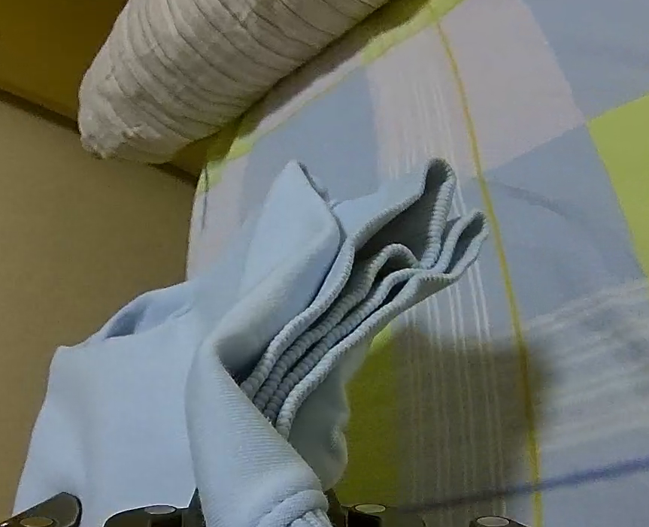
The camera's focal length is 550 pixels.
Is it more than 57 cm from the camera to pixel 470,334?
No
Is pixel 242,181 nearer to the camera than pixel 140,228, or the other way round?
Pixel 242,181
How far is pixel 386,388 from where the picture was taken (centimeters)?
28.9 cm
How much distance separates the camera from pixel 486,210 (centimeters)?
29.0 cm
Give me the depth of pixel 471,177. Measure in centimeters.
30.7 cm
